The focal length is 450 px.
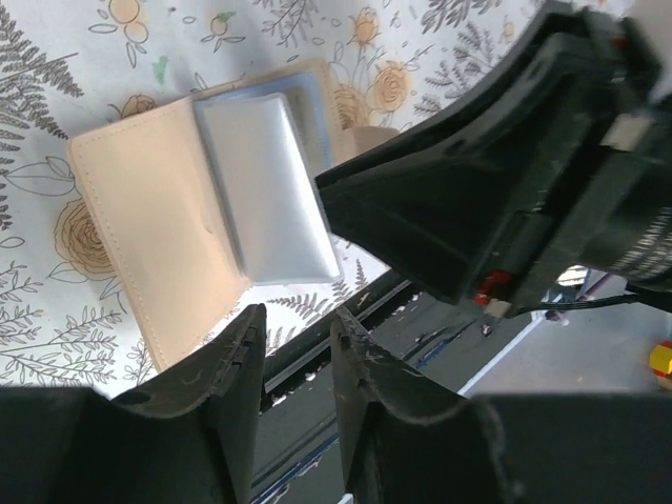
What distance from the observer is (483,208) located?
0.162 metres

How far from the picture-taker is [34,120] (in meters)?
0.174

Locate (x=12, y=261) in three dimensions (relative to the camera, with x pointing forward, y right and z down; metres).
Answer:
(0.181, -0.137, 0.004)

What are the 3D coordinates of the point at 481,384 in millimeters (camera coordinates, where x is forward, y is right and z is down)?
(427, 134, 123)

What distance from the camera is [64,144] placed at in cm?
18.3

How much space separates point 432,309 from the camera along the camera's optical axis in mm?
360

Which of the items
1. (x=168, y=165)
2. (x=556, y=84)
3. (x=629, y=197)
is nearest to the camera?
(x=556, y=84)

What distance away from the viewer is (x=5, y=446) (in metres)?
0.030

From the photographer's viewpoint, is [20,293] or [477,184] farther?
[20,293]

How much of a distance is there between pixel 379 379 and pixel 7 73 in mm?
183

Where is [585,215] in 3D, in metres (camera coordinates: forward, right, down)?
(0.139, 0.074, -0.011)

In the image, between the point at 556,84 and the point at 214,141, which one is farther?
the point at 214,141

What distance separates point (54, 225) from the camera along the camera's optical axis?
188 millimetres

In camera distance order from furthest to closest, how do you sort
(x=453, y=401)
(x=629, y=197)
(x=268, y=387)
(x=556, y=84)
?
1. (x=268, y=387)
2. (x=629, y=197)
3. (x=556, y=84)
4. (x=453, y=401)

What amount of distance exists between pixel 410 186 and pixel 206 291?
0.105 meters

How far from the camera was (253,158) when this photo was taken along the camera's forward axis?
0.621 feet

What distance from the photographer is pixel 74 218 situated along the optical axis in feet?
0.628

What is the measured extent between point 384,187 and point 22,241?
153 millimetres

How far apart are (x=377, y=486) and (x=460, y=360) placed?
0.353 m

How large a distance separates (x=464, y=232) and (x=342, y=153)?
0.118 metres

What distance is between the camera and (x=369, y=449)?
0.211ft

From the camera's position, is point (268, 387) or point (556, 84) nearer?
point (556, 84)

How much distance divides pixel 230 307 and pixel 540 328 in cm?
35.5
